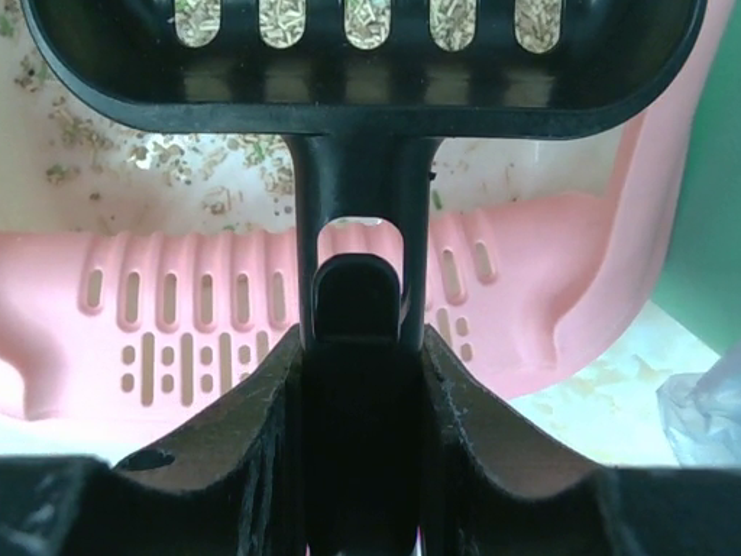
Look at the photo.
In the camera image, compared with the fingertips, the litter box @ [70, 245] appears higher.
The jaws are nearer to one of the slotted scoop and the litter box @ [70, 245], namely the slotted scoop.
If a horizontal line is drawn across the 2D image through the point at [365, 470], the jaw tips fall above it.
